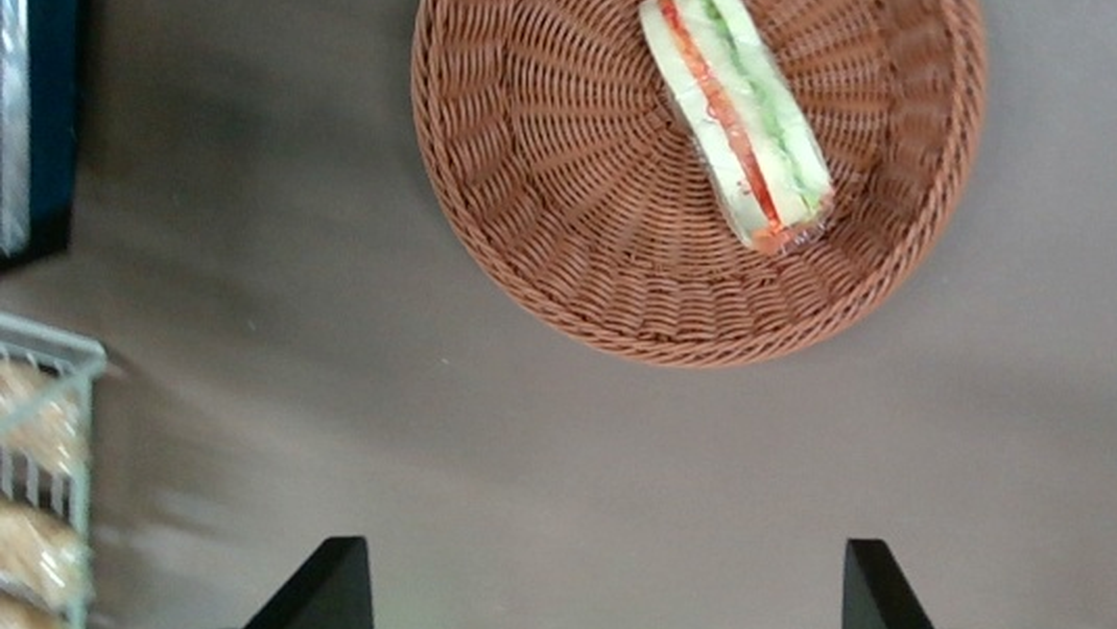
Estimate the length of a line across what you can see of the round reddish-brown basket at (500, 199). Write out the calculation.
Real size ~ 29.1 cm
Edge pixels: (412, 77), (984, 77)
Size in pixels = 984 - 412 = 572 px
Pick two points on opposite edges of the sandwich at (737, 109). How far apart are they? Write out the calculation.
Real size ~ 4.8 cm
Edge pixels: (692, 130), (787, 87)
Size in pixels = sqrt((787 - 692)**2 + (130 - 87)**2) = 104 px
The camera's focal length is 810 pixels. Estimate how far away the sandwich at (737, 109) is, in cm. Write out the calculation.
Depth = focal length * real size / size in pixels = 810 * 4.8 / 104 = 37.4 cm
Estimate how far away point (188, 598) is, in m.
0.65
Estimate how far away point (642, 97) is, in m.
0.45
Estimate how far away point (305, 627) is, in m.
0.12
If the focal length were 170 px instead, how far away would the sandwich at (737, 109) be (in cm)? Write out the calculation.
Depth = focal length * real size / size in pixels = 170 * 4.8 / 104 = 7.8 cm
